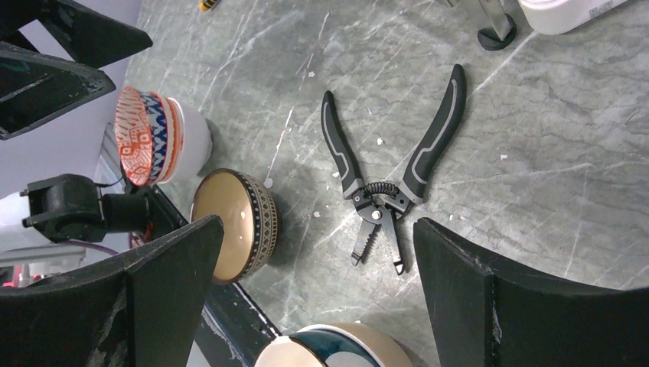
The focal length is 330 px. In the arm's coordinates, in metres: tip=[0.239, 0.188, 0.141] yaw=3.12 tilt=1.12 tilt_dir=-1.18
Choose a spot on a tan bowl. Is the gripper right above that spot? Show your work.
Tan bowl: pixel (230, 196)
Spot straight below the gripper: (436, 220)
Offset right in the image ≈ -0.179 m
Offset up in the image ≈ 0.022 m
Image right, in the arm's axes = (cos(yaw), sin(yaw)) = (cos(3.12), sin(3.12)) = (-1.000, 0.022)
Image up, in the arm's axes = (-sin(yaw), cos(yaw)) = (-0.022, -1.000)
Move = offset right * image right + offset up * image up = -0.179 * (-1.000, 0.022) + 0.022 * (-0.022, -1.000) = (0.179, -0.026) m
Target = tip + move = (0.239, 0.188) + (0.179, -0.026) = (0.418, 0.162) m
Distance to move = sqrt(0.179^2 + (-0.026)^2) = 0.181 m
Lined up (within 0.02 m)? 0.181 >= 0.02, so no
